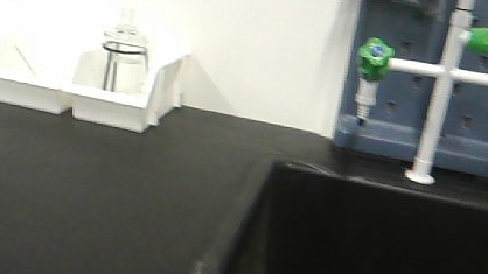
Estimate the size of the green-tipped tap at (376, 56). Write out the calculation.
True span ≈ 5.0 cm
Edges: (361, 72), (388, 45)
Span in pixels = √((388 − 361)² + (72 − 45)²) = 38 px
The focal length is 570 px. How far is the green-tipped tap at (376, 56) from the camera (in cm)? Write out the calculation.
Depth = focal length × true span ÷ span in pixels = 570 × 5.0 ÷ 38 = 75.0 cm
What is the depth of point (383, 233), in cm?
96.6
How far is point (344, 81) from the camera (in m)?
1.09
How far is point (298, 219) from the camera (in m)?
0.99
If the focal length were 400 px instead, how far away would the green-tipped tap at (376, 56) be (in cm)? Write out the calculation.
Depth = focal length × true span ÷ span in pixels = 400 × 5.0 ÷ 38 = 52.6 cm
